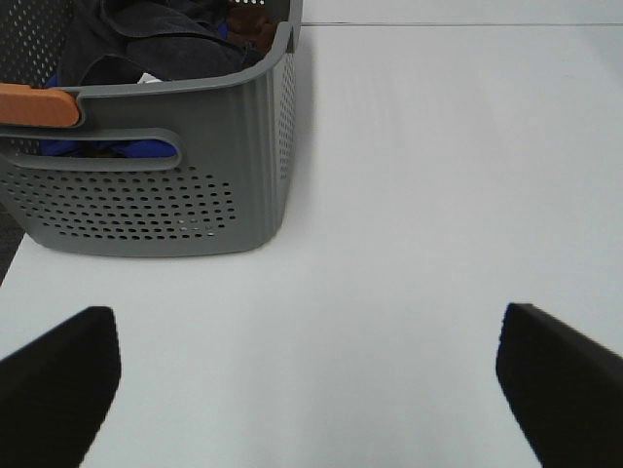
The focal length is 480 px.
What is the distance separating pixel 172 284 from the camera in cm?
41.7

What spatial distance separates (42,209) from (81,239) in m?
0.043

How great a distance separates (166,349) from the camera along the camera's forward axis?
38.0 cm

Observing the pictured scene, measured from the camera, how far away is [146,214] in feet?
1.242

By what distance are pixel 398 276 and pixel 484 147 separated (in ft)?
0.656

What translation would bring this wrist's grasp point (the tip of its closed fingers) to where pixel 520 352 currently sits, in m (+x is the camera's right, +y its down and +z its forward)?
(0.049, 0.000, -0.009)

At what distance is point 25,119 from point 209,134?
10.6cm

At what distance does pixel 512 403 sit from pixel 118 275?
37.6 cm

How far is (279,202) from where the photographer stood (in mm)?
428

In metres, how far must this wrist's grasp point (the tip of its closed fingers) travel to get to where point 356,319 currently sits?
0.282

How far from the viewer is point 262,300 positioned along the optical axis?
40.6 centimetres

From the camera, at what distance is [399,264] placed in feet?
1.408

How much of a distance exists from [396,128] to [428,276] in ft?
0.654

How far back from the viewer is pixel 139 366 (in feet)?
1.217

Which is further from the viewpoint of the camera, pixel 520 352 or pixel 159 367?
pixel 159 367

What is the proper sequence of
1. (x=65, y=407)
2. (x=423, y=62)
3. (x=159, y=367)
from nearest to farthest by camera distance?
(x=65, y=407), (x=159, y=367), (x=423, y=62)

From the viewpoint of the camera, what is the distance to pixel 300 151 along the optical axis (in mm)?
525

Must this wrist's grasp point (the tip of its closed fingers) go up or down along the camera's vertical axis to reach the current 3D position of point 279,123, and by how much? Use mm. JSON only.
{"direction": "up", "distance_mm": 101}

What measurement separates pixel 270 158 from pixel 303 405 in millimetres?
182

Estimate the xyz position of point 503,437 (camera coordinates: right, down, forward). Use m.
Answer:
(0.134, 0.155, 0.336)

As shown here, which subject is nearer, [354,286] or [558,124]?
[354,286]

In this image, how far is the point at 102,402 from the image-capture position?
4.38 inches

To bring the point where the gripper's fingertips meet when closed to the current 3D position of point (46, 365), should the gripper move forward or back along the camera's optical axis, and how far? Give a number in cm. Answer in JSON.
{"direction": "back", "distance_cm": 3.2}

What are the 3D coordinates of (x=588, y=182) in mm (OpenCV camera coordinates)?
(282, -30, 492)

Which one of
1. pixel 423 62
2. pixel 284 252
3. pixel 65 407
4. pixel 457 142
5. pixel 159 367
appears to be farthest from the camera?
pixel 423 62

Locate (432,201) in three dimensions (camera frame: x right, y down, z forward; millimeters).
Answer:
(122, -11, 478)

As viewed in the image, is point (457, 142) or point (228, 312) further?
point (457, 142)
